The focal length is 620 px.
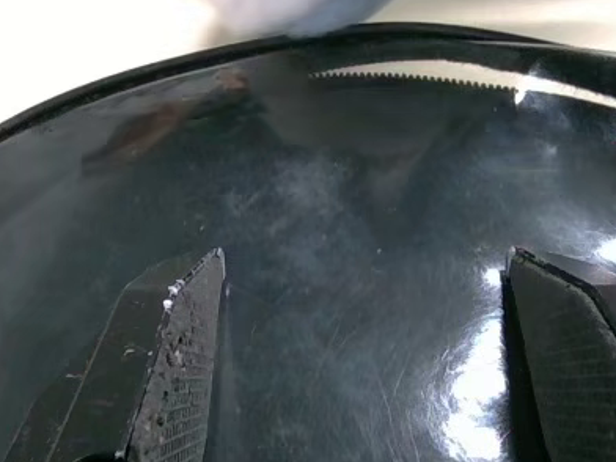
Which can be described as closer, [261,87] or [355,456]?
[355,456]

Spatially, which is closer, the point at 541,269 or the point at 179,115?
the point at 541,269

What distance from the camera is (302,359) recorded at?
10.3 centimetres

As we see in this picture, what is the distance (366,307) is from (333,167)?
0.105 feet

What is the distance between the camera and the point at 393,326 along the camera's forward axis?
105 millimetres

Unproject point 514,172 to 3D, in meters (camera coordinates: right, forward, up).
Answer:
(0.040, 0.119, 0.011)

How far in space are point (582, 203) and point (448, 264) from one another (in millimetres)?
28

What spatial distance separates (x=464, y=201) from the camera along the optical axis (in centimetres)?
11.7

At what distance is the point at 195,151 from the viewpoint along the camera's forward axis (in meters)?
0.132

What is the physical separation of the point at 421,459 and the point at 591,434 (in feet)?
0.087

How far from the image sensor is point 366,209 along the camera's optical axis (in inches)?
4.68

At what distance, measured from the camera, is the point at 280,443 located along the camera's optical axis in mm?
95

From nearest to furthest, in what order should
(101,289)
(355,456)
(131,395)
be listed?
(131,395) → (355,456) → (101,289)

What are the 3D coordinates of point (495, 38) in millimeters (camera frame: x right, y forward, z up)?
(40, 130, 41)

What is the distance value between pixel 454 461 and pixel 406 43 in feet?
0.286

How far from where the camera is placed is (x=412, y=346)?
10.2cm

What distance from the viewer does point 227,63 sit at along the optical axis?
0.140m

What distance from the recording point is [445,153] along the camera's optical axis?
0.404 feet

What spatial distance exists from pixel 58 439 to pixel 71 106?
0.097m

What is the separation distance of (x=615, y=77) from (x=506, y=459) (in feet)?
0.257

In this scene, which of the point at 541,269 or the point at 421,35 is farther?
the point at 421,35

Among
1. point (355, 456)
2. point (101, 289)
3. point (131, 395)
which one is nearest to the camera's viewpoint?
point (131, 395)

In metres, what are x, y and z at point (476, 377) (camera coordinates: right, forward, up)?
(0.026, 0.098, -0.023)
